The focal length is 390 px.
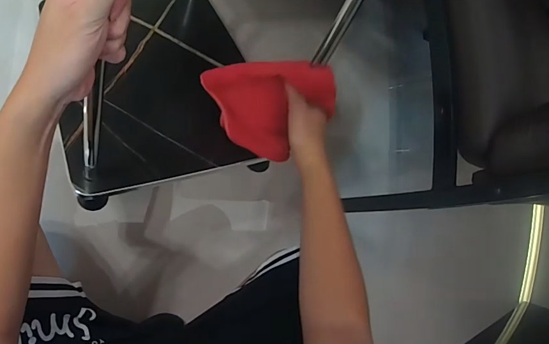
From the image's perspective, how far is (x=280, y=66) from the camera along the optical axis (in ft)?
1.58

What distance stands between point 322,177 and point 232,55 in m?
0.29

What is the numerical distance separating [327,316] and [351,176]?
62.5 cm

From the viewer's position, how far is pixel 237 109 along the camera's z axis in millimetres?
519

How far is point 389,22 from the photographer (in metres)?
1.13

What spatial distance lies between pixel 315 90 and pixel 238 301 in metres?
0.35

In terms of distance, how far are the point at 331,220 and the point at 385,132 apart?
2.275 feet

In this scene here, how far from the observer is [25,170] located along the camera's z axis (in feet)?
0.81

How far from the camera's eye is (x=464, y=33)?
0.59 meters

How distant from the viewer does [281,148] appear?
1.762 feet

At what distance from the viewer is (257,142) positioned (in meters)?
0.54

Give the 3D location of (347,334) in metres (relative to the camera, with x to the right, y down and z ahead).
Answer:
(0.091, 0.180, 0.411)

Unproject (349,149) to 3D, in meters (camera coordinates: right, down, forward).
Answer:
(0.198, -0.053, 1.009)

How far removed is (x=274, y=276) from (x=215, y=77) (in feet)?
1.24

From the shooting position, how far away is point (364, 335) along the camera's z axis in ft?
1.38

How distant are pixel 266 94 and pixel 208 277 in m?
0.47

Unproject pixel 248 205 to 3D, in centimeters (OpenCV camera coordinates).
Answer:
(-5.5, 7.2, 84.4)

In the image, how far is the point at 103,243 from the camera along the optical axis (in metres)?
0.68
